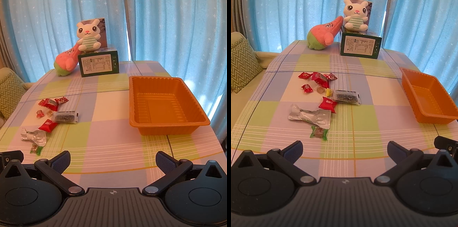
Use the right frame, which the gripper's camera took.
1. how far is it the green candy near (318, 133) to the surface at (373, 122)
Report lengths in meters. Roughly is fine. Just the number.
0.15
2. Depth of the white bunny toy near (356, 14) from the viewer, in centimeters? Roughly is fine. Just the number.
50
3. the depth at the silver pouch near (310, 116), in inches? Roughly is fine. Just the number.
13
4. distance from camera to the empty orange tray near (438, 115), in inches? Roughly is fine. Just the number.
13
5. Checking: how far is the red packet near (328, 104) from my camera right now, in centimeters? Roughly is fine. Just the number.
35
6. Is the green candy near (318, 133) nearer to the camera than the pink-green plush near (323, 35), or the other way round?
green candy
